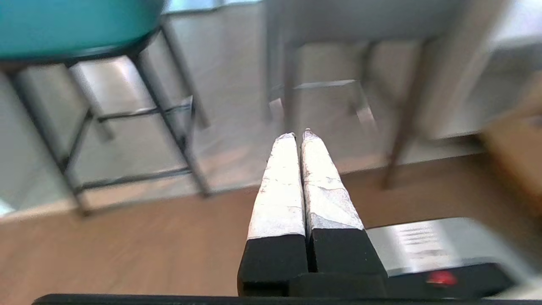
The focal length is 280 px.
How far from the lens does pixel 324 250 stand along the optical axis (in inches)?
2.88

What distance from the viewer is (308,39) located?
0.540m

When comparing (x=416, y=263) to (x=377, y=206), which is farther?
(x=377, y=206)

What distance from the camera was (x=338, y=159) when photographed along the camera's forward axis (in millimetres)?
972

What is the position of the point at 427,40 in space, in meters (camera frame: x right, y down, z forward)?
(0.327, -0.244, 0.571)

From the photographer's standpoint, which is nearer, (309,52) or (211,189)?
(211,189)

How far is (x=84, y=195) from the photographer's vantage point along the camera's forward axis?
894 millimetres

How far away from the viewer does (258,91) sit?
128.0 cm

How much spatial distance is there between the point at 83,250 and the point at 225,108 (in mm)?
728

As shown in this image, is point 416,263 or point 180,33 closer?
point 416,263

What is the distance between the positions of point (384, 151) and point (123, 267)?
89.7 centimetres

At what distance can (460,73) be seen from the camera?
30.28 inches

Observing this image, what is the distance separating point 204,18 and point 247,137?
49.86 inches

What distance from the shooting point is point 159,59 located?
157.2 centimetres

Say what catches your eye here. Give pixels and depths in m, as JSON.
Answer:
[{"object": "teal stool", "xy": [76, 25], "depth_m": 0.480}]

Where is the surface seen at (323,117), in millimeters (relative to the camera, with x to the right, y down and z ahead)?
(212, -158, 1122)

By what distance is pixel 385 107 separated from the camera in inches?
44.87

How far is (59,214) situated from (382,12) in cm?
104.1
